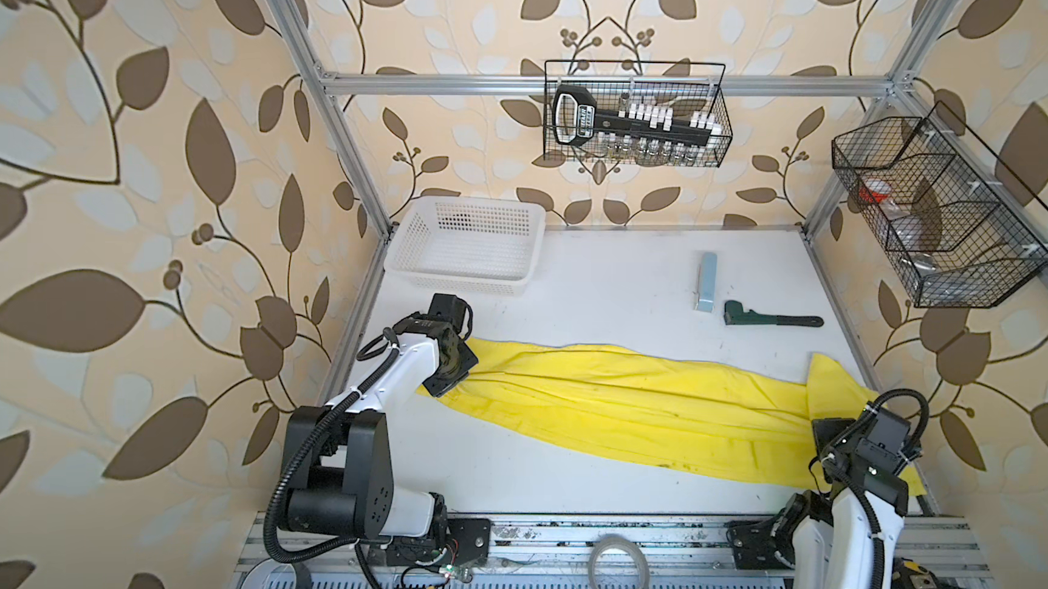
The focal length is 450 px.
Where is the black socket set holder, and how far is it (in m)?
(577, 116), 0.862 m
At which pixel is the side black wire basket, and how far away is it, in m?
(955, 226), 0.749 m
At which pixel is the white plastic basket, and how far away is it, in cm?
(445, 244), 118.1 cm
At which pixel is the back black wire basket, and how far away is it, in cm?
(669, 112), 83.1 cm
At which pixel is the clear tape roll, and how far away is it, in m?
(614, 541), 0.784 m
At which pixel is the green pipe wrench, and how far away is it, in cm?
(733, 313), 103.3 cm
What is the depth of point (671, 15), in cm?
84.8
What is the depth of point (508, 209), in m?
1.16
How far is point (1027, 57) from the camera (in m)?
0.68
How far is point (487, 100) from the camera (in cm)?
97.9
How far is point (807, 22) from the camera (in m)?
0.85
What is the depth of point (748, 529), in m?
0.76
